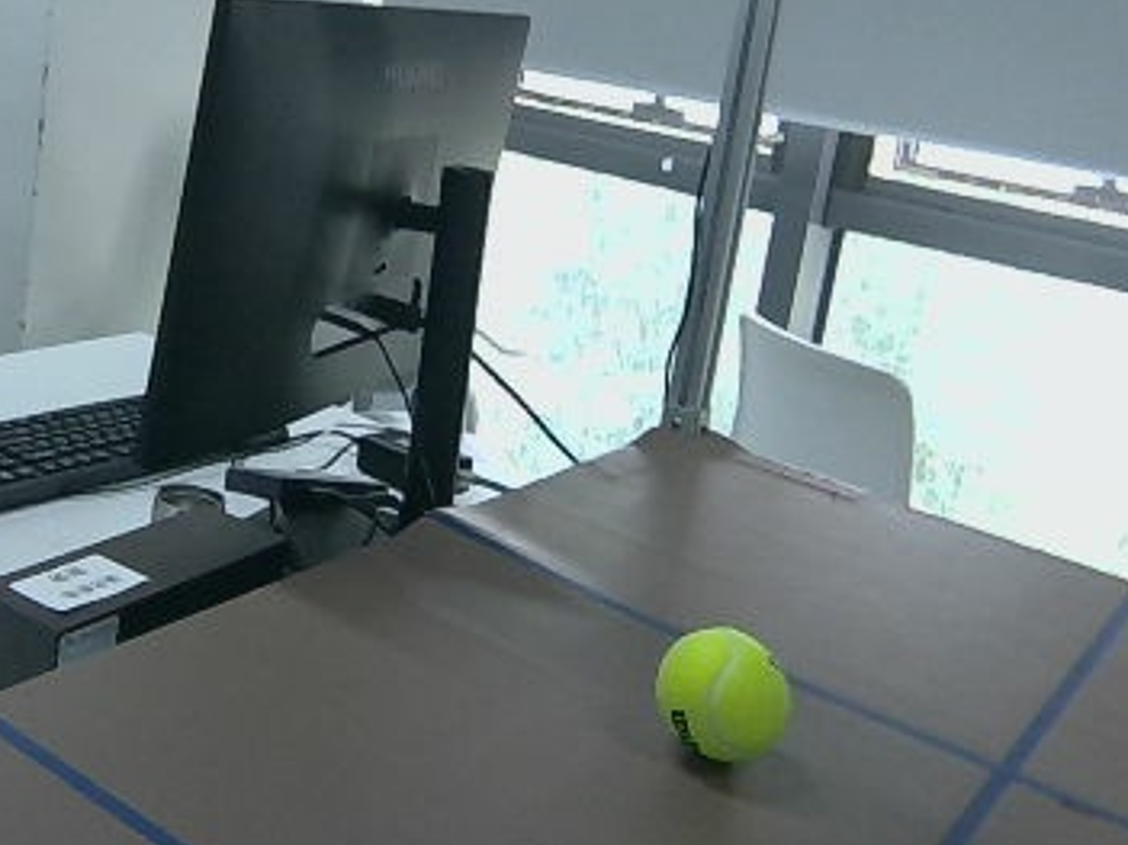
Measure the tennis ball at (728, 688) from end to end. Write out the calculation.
Physical size ~ 6.3 cm
Edges: (679, 737), (766, 651)
Size in the image = sqrt((766 - 679)**2 + (737 - 651)**2) = 122 px
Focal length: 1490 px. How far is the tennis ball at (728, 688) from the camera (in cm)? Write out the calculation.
Depth = focal length * physical size / size in the image = 1490 * 6.3 / 122 = 76.9 cm
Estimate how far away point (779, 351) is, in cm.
205.3
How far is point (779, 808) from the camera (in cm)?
75.1
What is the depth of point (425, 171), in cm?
124.4
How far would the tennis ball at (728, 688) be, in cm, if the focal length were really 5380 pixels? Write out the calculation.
Depth = focal length * physical size / size in the image = 5380 * 6.3 / 122 = 277.8 cm
